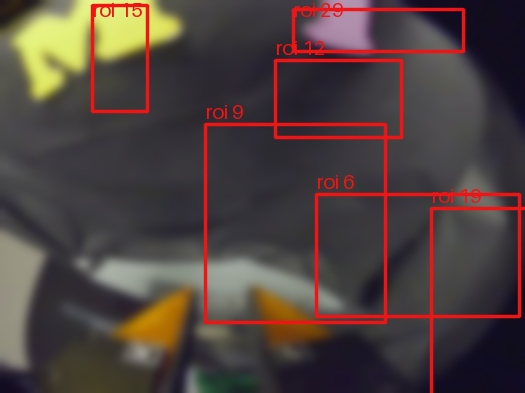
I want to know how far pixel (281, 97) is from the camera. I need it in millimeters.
336 millimeters

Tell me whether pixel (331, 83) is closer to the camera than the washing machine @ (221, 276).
Yes

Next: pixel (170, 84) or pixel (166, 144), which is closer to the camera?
Pixel (170, 84)

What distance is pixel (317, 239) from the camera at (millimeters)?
738 millimeters

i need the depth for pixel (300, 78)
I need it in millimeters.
304 millimeters

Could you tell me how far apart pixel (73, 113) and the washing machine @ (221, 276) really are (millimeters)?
1123 millimeters

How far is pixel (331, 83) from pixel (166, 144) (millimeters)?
361 millimeters

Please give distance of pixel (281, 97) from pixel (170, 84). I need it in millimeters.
194 millimeters

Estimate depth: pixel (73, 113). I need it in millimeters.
264 millimeters

